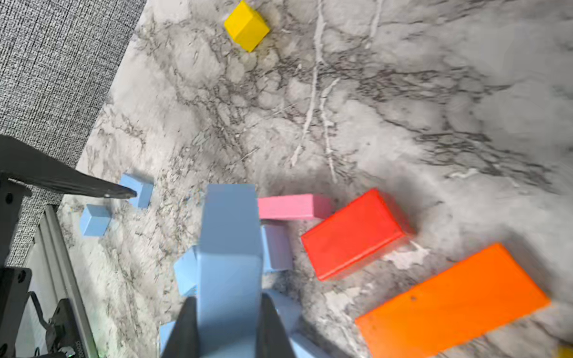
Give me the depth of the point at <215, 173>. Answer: 33.6 centimeters from the camera.
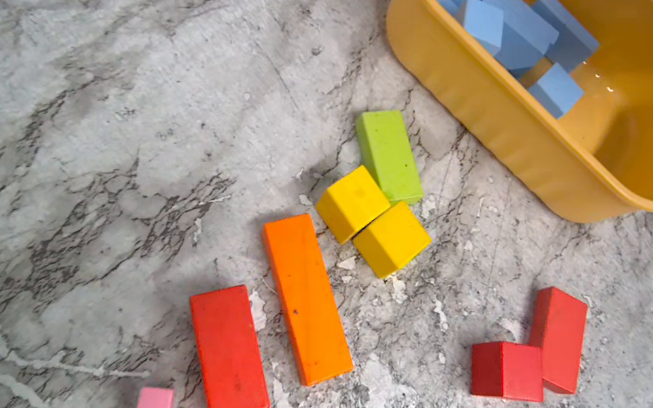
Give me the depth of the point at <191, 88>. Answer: 27.3 centimeters from the camera.
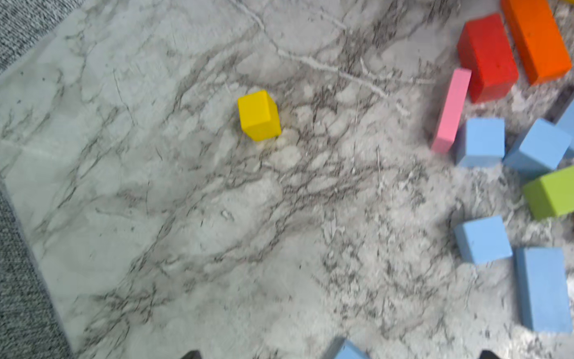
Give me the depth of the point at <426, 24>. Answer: 26.3 centimeters from the camera.
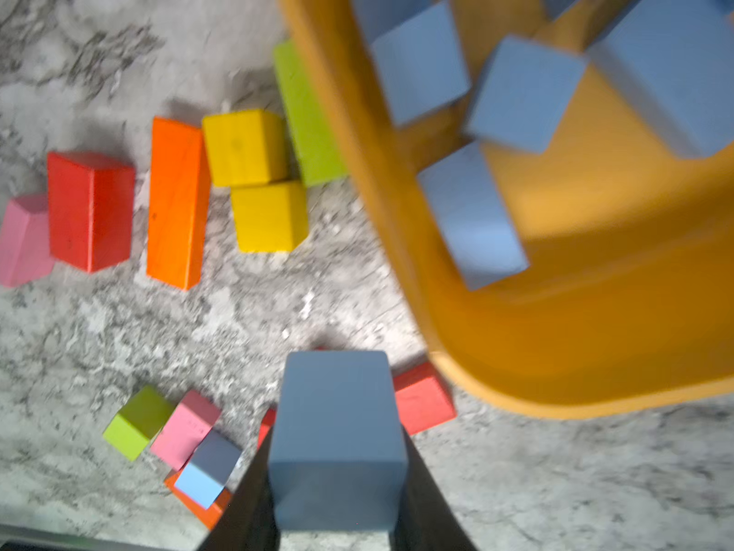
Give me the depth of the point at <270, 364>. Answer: 21.1 centimeters from the camera.
